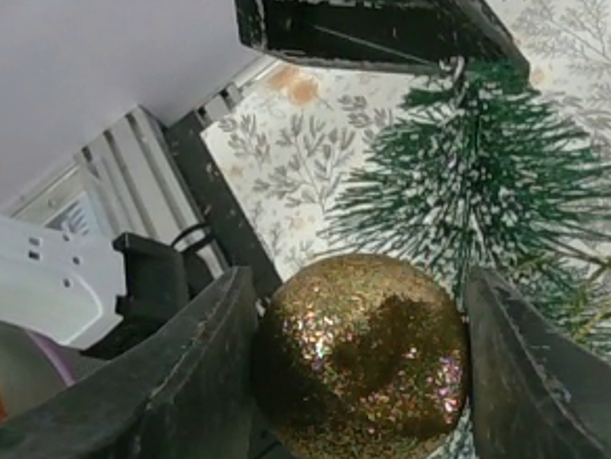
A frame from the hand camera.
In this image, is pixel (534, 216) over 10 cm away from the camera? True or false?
true

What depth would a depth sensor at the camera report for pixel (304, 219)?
70.6 cm

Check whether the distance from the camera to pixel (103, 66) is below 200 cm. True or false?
true

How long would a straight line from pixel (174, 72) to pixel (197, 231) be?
19.5 cm

